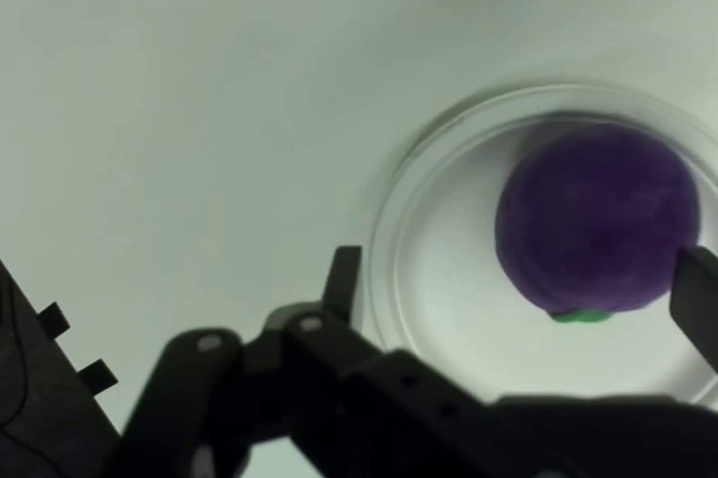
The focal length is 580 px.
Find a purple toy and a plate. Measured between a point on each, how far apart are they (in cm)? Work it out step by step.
Purple toy: pixel (599, 217), depth ~ 20.3 cm
Plate: pixel (448, 295), depth ~ 28.7 cm
Gap across the image ~ 6.2 cm
Depth gap = 28.7 - 20.3 = 8.4 cm
Straight-line distance = sqrt(gap across the image**2 + depth gap**2) = sqrt(6.2**2 + 8.4**2) = 10.4 cm
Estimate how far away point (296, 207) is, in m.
0.30
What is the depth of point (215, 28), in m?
0.28
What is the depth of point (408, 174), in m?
0.27
